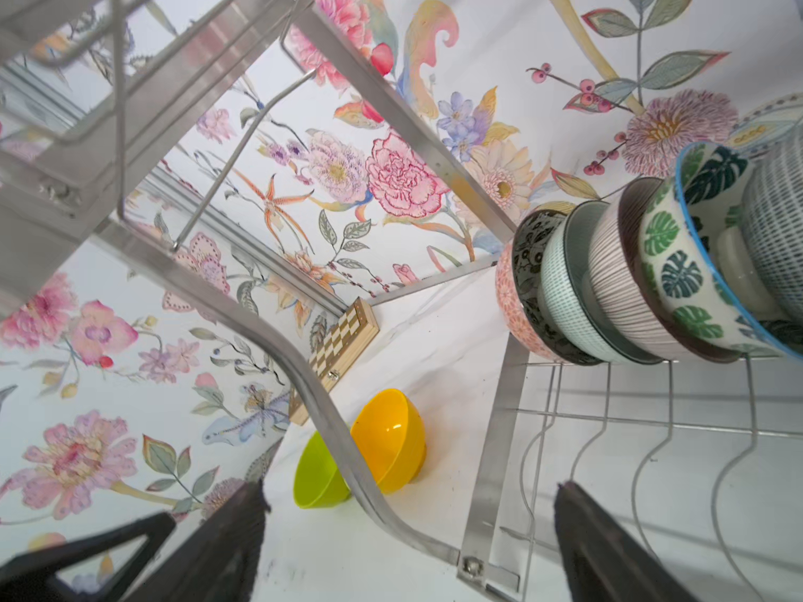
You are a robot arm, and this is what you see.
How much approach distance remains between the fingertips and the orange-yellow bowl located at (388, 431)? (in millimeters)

268 mm more.

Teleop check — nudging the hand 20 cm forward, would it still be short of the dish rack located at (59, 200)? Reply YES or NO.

NO

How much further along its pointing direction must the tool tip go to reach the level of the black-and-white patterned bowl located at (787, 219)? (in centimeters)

Around 9.1 cm to go.

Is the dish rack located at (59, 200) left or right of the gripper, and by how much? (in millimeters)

It's 136 mm left.

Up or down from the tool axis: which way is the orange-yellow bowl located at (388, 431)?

It's down.

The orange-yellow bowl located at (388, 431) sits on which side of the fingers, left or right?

That's left.

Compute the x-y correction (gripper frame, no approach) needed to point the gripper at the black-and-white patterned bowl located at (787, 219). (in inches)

Go 6.7 in right and 1.8 in up.

